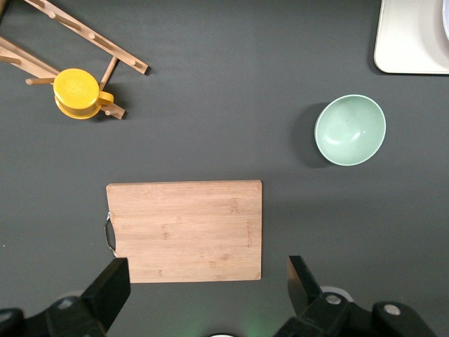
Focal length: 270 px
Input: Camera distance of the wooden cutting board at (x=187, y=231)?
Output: About 60.0 centimeters from the camera.
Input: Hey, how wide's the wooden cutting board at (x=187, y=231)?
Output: roughly 32.5 centimeters
